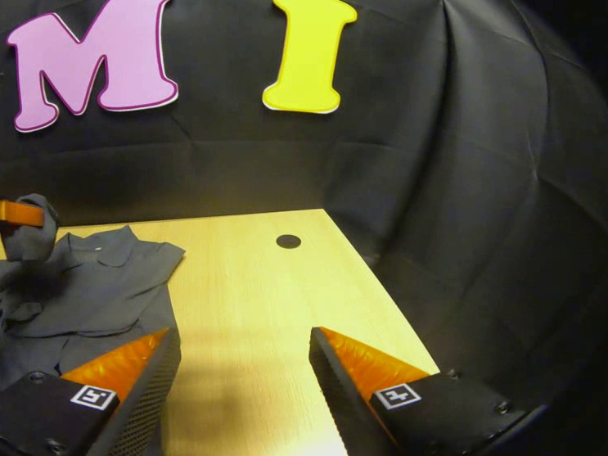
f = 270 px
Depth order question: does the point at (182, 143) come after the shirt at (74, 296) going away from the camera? Yes.
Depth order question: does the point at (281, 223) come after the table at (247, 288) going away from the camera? Yes.
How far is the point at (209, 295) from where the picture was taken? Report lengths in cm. 37.8 cm.
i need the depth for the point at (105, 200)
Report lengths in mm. 464 mm.
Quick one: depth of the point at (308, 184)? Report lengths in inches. 23.8 in.
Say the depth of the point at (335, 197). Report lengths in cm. 65.5 cm.
